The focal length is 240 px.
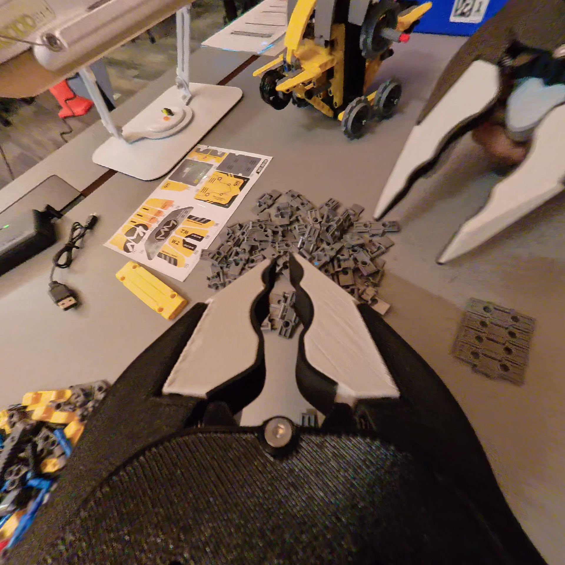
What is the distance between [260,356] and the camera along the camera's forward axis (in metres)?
0.074

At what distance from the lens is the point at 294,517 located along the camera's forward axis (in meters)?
0.041

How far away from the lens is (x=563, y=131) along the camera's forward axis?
121mm

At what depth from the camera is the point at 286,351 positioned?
18.8 cm

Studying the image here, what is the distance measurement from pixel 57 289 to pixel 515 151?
42.5 cm

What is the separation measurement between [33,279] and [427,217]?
431 millimetres

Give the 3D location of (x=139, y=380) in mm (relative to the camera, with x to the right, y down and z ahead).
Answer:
(-40, 27, 67)

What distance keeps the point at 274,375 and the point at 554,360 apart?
18.7 centimetres

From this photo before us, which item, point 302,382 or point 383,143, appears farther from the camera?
point 383,143

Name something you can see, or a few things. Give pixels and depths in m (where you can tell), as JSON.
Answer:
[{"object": "black box", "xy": [21, 235], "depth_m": 0.280}, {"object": "yellow wheeled model", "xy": [329, 61], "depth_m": 0.239}, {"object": "USB cable", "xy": [65, 264]}, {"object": "yellow plate", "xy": [150, 289], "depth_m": 0.229}, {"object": "sticker sheet", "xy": [188, 211], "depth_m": 0.282}]

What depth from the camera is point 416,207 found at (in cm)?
22.8

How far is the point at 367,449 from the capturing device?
0.049m

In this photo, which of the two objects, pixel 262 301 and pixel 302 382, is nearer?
pixel 302 382

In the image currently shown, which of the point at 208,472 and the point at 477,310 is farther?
the point at 477,310

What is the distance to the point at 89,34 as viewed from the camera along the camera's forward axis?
0.677ft

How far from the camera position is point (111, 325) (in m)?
0.227

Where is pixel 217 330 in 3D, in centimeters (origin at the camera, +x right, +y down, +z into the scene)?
(-2.3, 1.7, 8.3)

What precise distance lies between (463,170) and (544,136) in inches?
4.91
